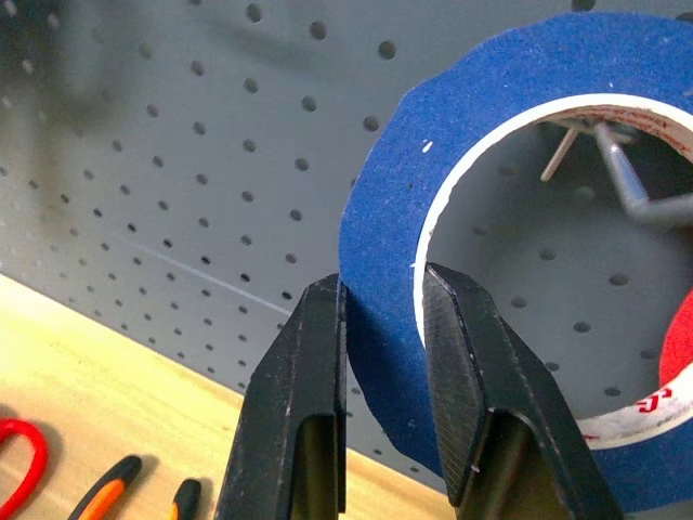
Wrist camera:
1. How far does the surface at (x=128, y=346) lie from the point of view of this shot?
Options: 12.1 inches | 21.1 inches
12.1 inches
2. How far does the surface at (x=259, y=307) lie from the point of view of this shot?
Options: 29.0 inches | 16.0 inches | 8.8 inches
8.8 inches
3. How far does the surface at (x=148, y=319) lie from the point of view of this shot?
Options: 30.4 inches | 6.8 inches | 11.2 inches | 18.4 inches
11.2 inches
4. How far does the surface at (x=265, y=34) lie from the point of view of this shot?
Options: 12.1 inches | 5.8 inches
5.8 inches
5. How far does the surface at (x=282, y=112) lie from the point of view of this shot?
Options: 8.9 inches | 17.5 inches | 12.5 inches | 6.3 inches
6.3 inches
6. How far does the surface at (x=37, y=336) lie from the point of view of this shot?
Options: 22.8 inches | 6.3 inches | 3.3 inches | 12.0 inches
12.0 inches
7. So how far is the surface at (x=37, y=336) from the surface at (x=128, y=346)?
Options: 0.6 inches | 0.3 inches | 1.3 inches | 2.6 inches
2.6 inches
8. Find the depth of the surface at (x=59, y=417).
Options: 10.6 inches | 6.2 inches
10.6 inches
